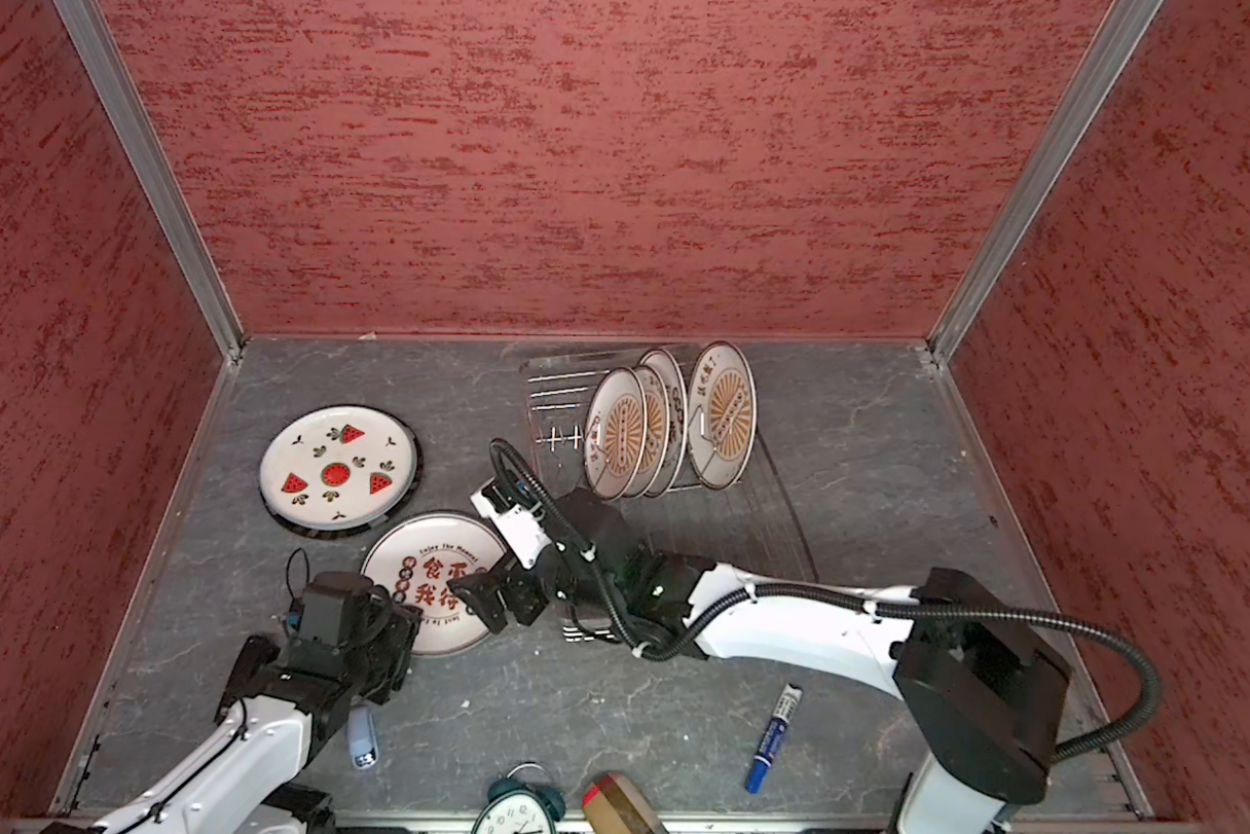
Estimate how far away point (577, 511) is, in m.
0.656
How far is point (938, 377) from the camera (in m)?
1.269
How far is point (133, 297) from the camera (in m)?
0.998
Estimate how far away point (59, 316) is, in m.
0.847
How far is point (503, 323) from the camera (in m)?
1.265
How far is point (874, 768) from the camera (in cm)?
82.6
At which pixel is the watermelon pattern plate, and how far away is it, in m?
(335, 467), 1.042 m
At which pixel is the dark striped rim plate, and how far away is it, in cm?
(335, 470), 104.1 cm
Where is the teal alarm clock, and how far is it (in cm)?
(513, 832), 73.6 cm
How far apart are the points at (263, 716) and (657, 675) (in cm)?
46.6
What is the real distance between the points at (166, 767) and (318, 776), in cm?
17.0
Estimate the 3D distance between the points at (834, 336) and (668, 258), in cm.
35.1
